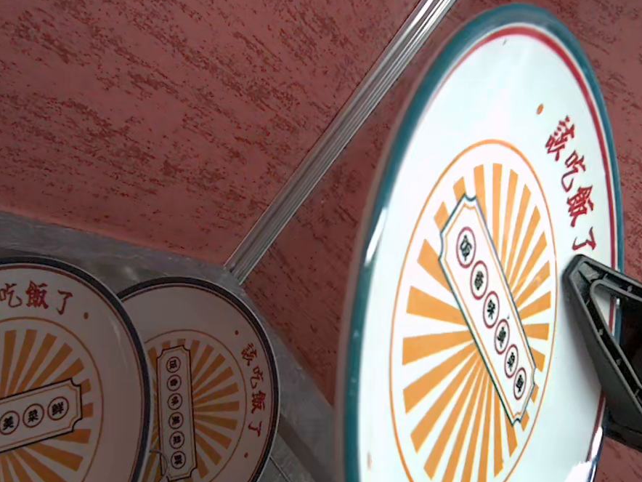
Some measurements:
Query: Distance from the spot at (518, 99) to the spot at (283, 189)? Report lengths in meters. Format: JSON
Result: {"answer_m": 0.808}
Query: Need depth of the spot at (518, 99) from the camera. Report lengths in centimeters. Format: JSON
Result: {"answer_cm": 15.2}
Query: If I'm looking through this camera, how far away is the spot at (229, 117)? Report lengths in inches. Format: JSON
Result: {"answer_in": 30.3}
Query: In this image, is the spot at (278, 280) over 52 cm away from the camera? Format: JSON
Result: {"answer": true}
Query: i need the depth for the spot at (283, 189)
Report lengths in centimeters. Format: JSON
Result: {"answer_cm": 94.9}
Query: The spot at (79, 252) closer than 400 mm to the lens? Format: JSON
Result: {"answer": false}
